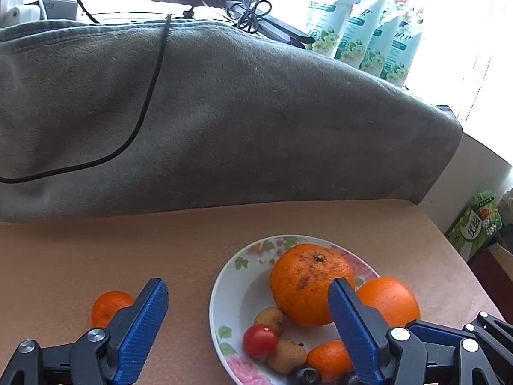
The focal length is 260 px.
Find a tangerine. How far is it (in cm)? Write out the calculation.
Pixel: (301, 276)
Opposite edges: (288, 317), (329, 249)
Span in pixels = sqrt((329 - 288)^2 + (317 - 249)^2) = 79 px
Real span ≈ 6.3 cm
Distance = focal length * real span / span in pixels = 260 * 6.3 / 79 = 20.7 cm
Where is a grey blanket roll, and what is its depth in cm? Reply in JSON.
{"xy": [249, 119], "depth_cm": 21.5}
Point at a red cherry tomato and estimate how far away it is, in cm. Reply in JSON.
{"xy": [259, 341], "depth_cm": 16.5}
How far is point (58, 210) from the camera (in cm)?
20.1
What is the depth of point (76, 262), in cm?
20.3
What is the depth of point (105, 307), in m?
0.157
